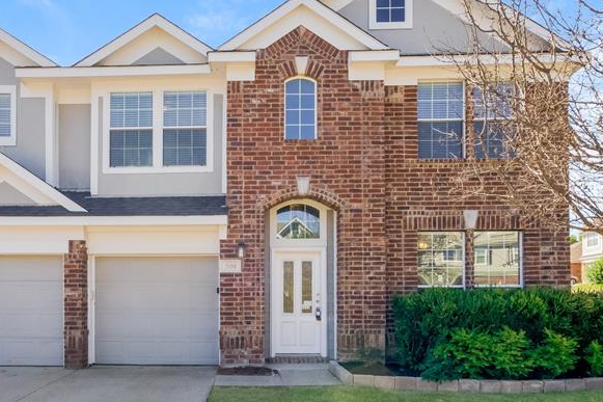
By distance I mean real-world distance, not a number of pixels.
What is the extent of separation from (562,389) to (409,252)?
138 inches

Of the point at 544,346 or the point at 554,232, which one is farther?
the point at 554,232

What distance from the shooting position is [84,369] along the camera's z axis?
9.26 meters

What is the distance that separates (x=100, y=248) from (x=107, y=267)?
18.0 inches

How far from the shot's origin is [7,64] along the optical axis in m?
10.8

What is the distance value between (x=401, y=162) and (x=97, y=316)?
689cm

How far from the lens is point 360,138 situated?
1031 cm

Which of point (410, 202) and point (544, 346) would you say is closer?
point (544, 346)

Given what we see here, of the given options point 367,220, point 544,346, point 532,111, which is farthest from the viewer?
point 367,220

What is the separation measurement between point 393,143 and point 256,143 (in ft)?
9.16

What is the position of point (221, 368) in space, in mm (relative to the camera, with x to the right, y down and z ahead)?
(-1511, 3135, 9365)

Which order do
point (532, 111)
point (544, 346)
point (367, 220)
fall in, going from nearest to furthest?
point (532, 111) < point (544, 346) < point (367, 220)

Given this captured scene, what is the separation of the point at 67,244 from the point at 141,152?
2523mm

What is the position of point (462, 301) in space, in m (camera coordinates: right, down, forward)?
(2.51, 1.63, 8.63)

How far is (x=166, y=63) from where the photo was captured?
36.4 ft

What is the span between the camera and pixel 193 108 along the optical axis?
10.9m

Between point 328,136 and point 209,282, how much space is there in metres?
3.70

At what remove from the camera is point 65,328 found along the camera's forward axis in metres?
9.29

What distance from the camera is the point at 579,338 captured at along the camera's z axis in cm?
886

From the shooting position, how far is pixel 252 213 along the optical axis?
32.5 ft

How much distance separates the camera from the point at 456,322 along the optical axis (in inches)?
333

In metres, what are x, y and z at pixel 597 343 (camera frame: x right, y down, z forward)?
(4.56, 2.26, 8.76)
